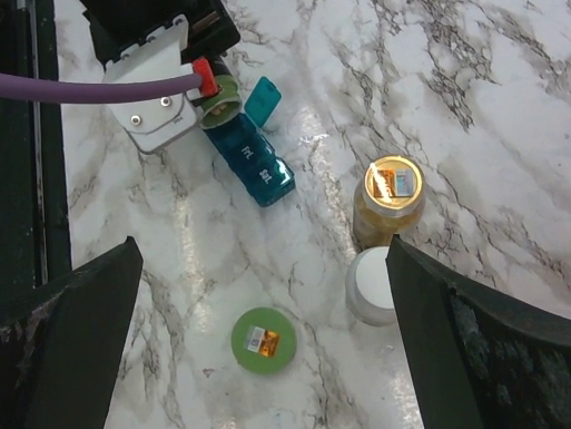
The real-world distance between the surface at x=230, y=413 and the table at x=188, y=373 is approximately 5cm.
The real-world distance between the organiser at x=254, y=161 and the surface at x=273, y=395 is approximately 19cm.
The real-world distance between the surface at x=551, y=21 and the surface at x=296, y=68 is approximately 25cm.
The real-world distance between the surface at x=15, y=270 and the surface at x=303, y=270 is approximately 27cm.
Along the camera's viewing axis, the table at x=188, y=373 is 36cm out.
The organiser at x=254, y=161 lies at roughly 38cm from the camera.
Comparing how far the surface at x=15, y=270 and the surface at x=230, y=413 are from the camera, the farther is the surface at x=15, y=270.
